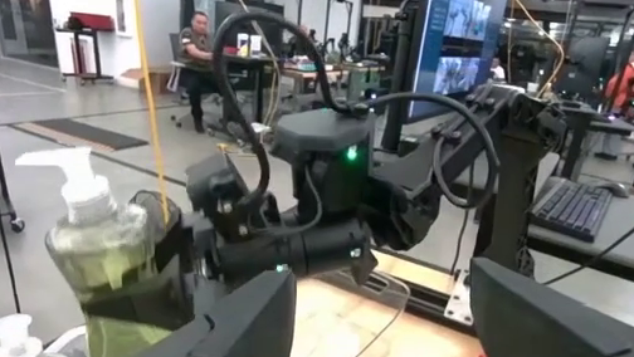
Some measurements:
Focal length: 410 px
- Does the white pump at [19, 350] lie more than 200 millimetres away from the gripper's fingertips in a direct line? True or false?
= true
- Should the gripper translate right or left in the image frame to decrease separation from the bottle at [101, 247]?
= left
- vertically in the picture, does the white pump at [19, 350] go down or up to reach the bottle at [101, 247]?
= up
